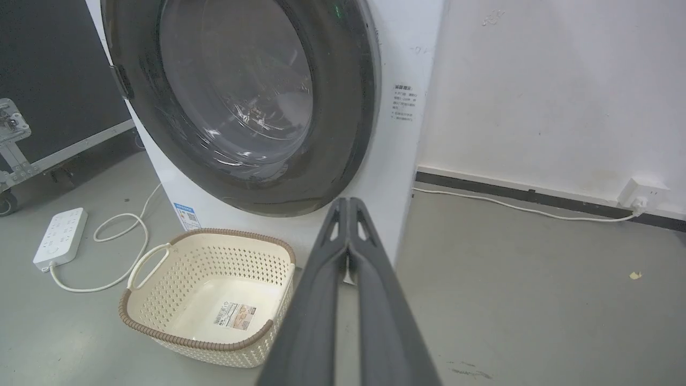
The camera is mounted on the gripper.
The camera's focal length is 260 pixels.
Query: Estimate how far from the lens pixel (140, 295) is.
[A] 0.93 m [B] 0.50 m
Result: [B] 0.50 m
Query: Give me the range from the camera to pixel (231, 174).
[A] 0.24 m [B] 0.05 m [C] 0.11 m [D] 0.51 m
Result: [D] 0.51 m
Query: pixel (532, 124) or pixel (399, 174) nearer to camera
[A] pixel (399, 174) [B] pixel (532, 124)
Result: [A] pixel (399, 174)
Query: Which is closer to the camera if you compare pixel (66, 300) and pixel (128, 134)?
[A] pixel (66, 300) [B] pixel (128, 134)
Result: [A] pixel (66, 300)
Query: Please tell me the depth of pixel (604, 259) as seen from the camera.
[A] 1.42 m [B] 0.36 m [C] 0.72 m
Result: [C] 0.72 m
